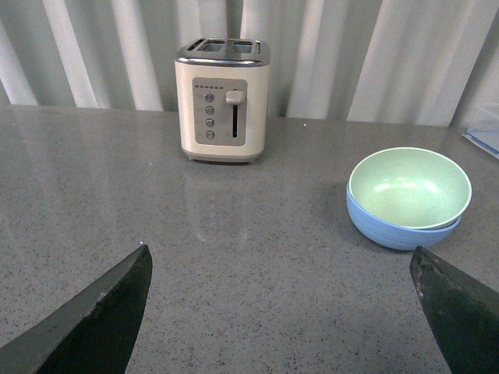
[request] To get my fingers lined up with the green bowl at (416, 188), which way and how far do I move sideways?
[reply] right: 0.219 meters
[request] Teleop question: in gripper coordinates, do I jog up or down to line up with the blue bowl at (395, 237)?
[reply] down
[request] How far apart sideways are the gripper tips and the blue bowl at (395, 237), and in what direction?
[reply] right: 0.155 meters
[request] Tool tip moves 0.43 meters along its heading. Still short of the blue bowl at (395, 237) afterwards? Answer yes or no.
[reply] no
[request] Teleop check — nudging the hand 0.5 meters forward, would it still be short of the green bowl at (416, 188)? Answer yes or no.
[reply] no
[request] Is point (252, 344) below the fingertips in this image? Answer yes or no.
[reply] yes
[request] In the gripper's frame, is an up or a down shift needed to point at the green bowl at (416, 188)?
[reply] down
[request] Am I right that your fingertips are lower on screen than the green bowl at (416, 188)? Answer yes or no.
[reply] yes
